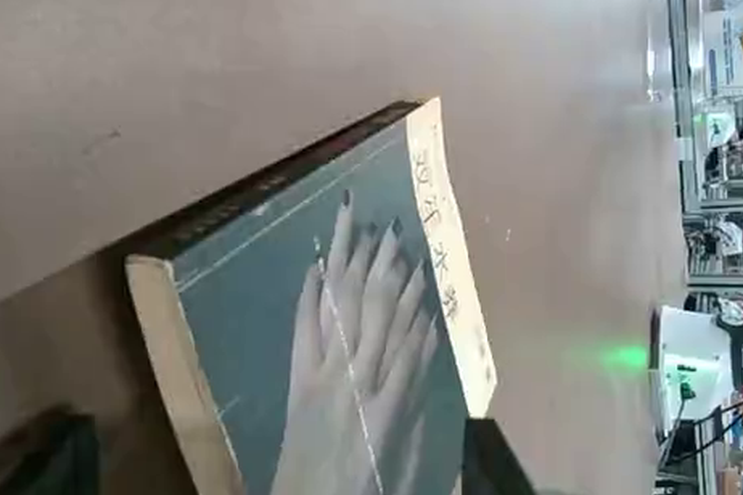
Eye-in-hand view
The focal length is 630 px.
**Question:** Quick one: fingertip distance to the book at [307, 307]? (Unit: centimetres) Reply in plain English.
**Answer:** The separation between the fingertips and the book at [307, 307] measures 4 centimetres.

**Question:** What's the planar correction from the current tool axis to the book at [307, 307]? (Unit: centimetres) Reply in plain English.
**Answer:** The alignment correction needed for the book at [307, 307] in the end effector's frame is 1 centimetre right and 2 centimetres up.

